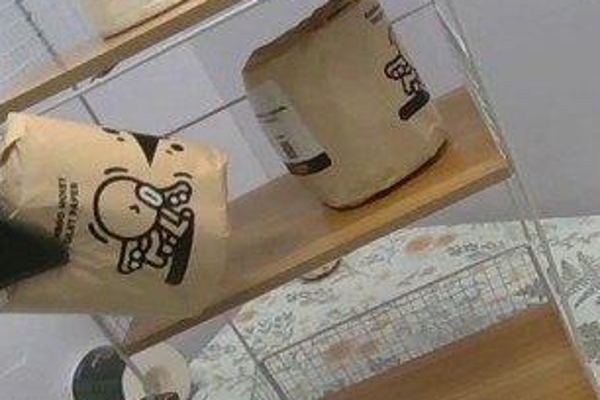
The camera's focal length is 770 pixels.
If pixels are streamed from the bottom row upward, does the tan-wrapped roll located at (132, 202) arrive before the printed tan roll located at (346, 110)?
(A) no
(B) yes
B
To shift a digital zoom from framing the tan-wrapped roll located at (132, 202) to framing the printed tan roll located at (346, 110), which horizontal direction must the view pan in the image, left or right?
(A) left
(B) right
B
